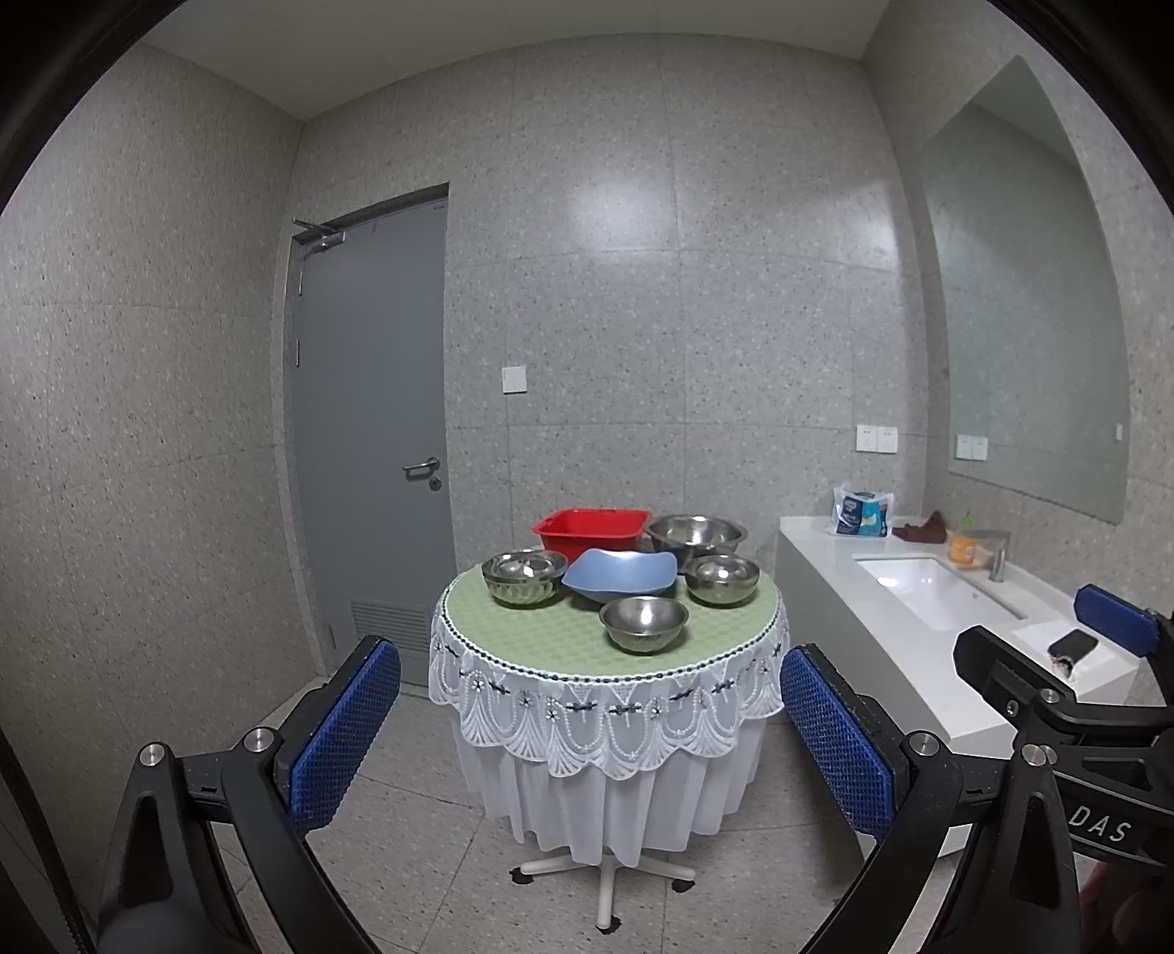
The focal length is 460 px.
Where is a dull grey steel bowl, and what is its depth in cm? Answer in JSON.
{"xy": [642, 624], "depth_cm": 62.7}
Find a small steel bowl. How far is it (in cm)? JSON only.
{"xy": [519, 577], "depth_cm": 71.9}
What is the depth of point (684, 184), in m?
1.31
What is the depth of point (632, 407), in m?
1.48
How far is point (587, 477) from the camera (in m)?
1.54
